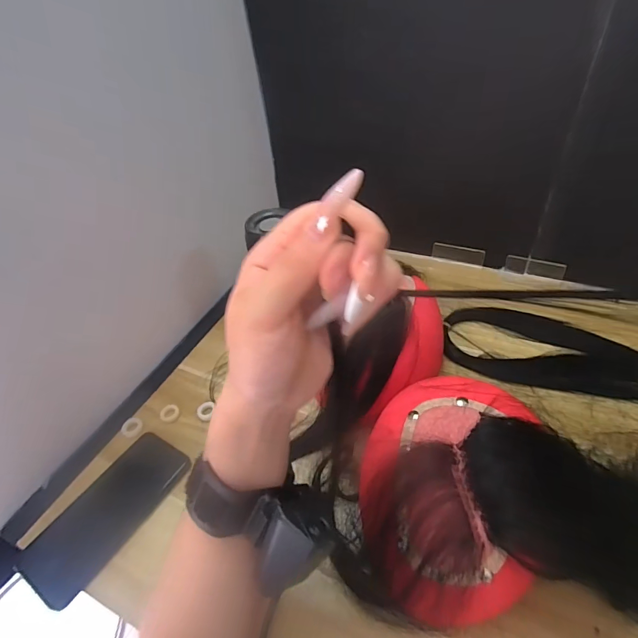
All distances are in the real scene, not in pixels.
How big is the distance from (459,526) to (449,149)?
1.790 feet

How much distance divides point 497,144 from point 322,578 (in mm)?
598

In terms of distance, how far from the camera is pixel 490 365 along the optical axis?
0.503m

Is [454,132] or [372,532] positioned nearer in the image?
[372,532]

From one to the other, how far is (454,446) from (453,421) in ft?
0.068

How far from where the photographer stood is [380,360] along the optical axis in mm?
408

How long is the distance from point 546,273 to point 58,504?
2.254 feet

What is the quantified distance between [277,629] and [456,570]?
148 mm

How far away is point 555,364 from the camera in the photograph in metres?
0.481

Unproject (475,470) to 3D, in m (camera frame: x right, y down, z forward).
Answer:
(0.112, 0.109, 0.284)

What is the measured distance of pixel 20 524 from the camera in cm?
41.3

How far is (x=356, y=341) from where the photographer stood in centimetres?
40.3

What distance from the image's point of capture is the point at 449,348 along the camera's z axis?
53.1cm

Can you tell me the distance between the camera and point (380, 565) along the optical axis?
0.312 metres

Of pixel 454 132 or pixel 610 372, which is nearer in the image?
pixel 610 372

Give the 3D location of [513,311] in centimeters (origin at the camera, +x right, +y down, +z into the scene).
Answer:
(28.1, -1.0, 57.4)

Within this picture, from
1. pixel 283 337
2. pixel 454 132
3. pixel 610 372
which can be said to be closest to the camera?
pixel 283 337

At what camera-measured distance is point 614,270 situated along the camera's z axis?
1.734 ft

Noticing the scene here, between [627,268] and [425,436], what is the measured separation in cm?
41.0

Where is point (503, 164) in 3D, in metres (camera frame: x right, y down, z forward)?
(0.274, -0.229, 0.590)

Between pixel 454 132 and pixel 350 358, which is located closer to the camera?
pixel 350 358

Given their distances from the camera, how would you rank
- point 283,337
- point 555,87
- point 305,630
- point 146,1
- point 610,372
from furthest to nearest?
point 555,87, point 610,372, point 146,1, point 305,630, point 283,337

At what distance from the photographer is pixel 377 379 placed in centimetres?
41.0
